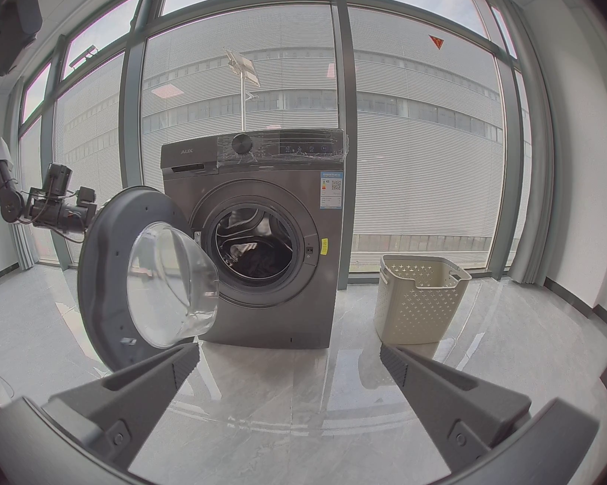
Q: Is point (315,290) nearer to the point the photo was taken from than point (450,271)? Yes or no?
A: yes
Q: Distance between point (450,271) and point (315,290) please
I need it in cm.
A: roughly 68.6 centimetres
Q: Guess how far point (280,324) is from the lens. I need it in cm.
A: roughly 70.8 centimetres
